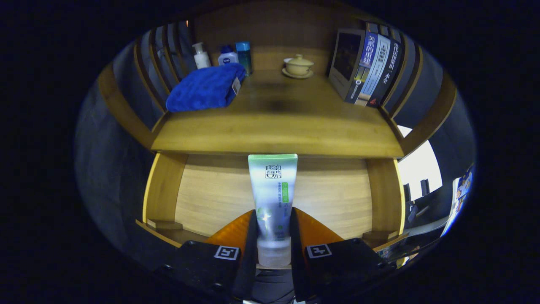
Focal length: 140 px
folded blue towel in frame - yes
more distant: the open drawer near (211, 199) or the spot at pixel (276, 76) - the spot at pixel (276, 76)
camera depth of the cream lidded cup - 0.28 metres
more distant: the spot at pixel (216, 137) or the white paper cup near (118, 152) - no white paper cup in view
